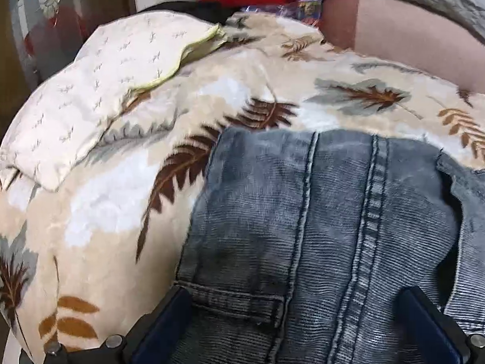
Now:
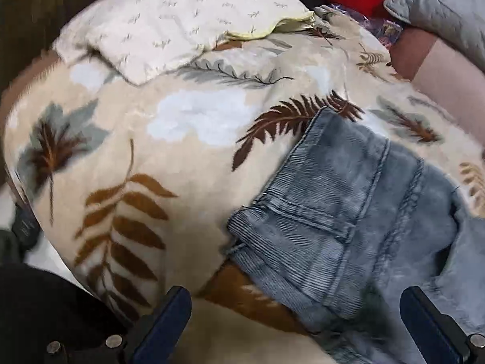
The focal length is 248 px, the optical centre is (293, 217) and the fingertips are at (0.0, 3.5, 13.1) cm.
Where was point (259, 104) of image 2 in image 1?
[161, 159]
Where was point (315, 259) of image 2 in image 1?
out of view
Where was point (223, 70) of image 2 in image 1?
[128, 134]
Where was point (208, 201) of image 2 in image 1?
[123, 308]
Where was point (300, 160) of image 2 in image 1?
[202, 217]
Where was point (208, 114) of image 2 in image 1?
[111, 196]
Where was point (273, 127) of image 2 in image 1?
[169, 184]
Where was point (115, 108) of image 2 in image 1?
[39, 226]
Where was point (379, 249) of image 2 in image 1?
[334, 313]
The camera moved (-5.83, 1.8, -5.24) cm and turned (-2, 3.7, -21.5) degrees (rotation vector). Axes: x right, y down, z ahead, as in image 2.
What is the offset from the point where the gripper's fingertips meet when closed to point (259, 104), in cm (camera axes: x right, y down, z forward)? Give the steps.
Match in image 1: (161, 159)
Lens distortion: too large to triangulate
Depth by eye ≈ 21.9 cm
Right of the camera ≈ -3.3 cm
Down from the camera ≈ -10.9 cm
Offset = (right, down, depth) - fingertips = (-3.3, -10.9, 21.9) - (0.0, 3.5, 13.1) = (-3.3, -14.4, 8.8) cm
Between the fingers? no
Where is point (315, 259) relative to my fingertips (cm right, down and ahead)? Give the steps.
Match in image 1: out of view, so can't triangulate
Depth by eye ≈ 12.9 cm
Right of the camera = (x - centre x) × depth / focal length = (315 - 293) × 12.9 / 248 = 1.1 cm
Down from the camera = (y - centre y) × depth / focal length = (259 - 217) × 12.9 / 248 = 2.2 cm
Offset = (right, down, depth) - fingertips = (1.1, 2.2, 12.9) - (0.0, 3.5, 13.1) = (1.1, -1.3, -0.2) cm
Between the fingers? maybe
